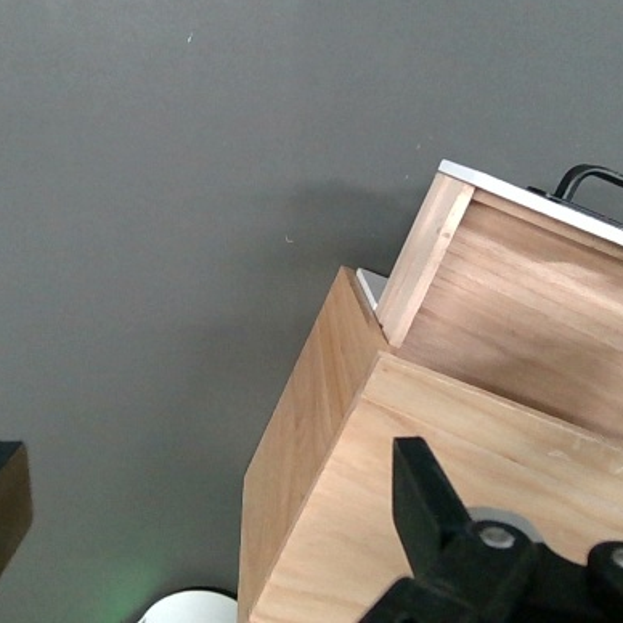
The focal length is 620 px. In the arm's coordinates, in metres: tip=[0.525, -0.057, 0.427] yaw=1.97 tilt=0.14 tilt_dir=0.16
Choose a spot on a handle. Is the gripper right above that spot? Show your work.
Handle: at (577, 174)
Going straight down, the gripper lands at: (256, 207)
Error right in the image ≈ 0.223 m
Error up in the image ≈ 0.045 m
Image right, in the arm's axes = (cos(yaw), sin(yaw)) = (cos(1.97), sin(1.97)) = (-0.389, 0.921)
Image up, in the arm's axes = (-sin(yaw), cos(yaw)) = (-0.921, -0.389)
Move = error right * image right + error up * image up = 0.223 * (-0.389, 0.921) + 0.045 * (-0.921, -0.389) = (-0.128, 0.188) m
Target = tip + move = (0.525, -0.057) + (-0.128, 0.188) = (0.397, 0.131) m
Distance to move = sqrt((-0.128)^2 + 0.188^2) = 0.227 m
Lined up (within 0.02 m)? 0.227 >= 0.02, so no
